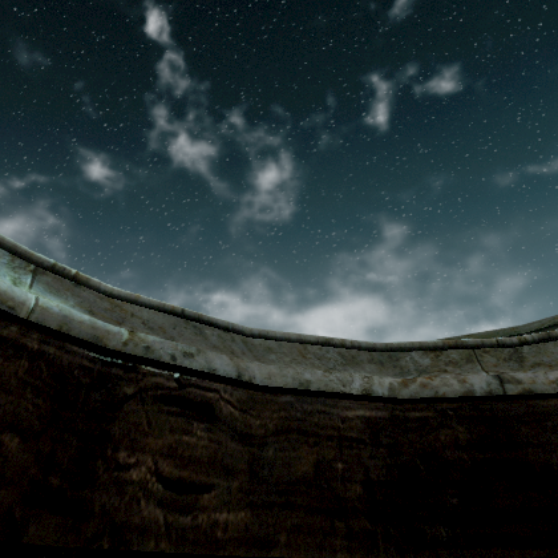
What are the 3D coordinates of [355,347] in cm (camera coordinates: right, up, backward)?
(27, -25, -160)

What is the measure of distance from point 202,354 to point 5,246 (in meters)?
0.60

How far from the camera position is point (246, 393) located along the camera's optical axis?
1.31 m

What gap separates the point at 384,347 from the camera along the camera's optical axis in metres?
1.63

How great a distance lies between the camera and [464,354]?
162 cm

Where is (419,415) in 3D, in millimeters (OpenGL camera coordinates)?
(442, -430, -1433)

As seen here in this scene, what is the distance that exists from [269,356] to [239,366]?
0.68ft

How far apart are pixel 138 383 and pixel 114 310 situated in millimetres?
253

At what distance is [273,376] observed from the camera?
132cm

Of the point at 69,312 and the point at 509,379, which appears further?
the point at 509,379

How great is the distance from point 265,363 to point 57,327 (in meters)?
0.66

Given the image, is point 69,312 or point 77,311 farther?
point 77,311

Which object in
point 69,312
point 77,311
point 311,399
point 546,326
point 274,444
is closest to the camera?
point 69,312

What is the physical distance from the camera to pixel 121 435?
105 cm

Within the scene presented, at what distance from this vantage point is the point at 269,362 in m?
1.45

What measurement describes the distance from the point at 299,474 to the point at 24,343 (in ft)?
2.60

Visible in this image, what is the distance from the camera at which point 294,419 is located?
1322 millimetres

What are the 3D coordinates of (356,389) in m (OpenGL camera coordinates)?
(0.24, -0.34, -1.38)

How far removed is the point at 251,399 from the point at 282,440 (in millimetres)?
142

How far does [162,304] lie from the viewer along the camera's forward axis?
1357 mm

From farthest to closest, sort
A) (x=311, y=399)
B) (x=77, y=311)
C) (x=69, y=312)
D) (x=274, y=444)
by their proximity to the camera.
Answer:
(x=311, y=399)
(x=274, y=444)
(x=77, y=311)
(x=69, y=312)

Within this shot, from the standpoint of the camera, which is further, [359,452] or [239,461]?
[359,452]

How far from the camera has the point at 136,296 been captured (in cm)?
132
